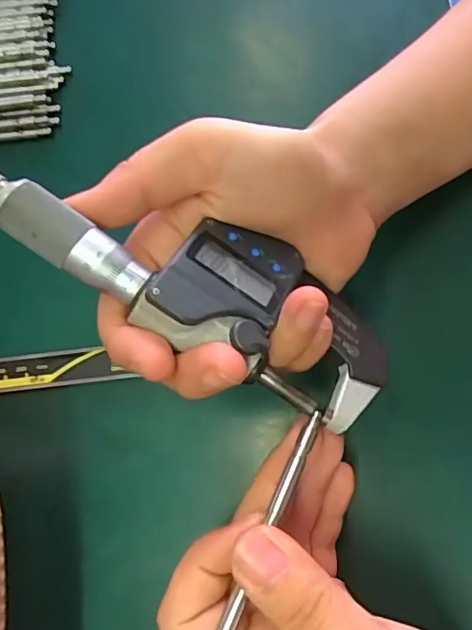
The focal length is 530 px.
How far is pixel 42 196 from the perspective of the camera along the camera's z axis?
6.78 inches

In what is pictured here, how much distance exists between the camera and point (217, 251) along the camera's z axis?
0.184 m

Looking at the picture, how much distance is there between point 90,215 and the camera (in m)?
0.180

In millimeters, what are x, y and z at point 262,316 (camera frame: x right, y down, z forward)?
(11, 0, 178)

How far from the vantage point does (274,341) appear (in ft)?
0.593

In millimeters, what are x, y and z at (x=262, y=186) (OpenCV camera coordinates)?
(11, -45, 181)

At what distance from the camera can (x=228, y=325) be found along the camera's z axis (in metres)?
0.175

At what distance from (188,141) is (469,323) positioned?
0.178 metres

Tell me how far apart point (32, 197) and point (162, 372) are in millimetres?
68

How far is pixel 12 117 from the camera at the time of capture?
11.51 inches

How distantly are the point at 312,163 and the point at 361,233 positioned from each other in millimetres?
38

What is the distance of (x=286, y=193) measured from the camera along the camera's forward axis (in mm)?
183

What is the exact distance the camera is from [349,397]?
0.192 meters

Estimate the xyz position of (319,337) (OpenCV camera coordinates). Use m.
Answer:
(0.032, 0.008, 0.189)

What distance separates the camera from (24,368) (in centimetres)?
26.2
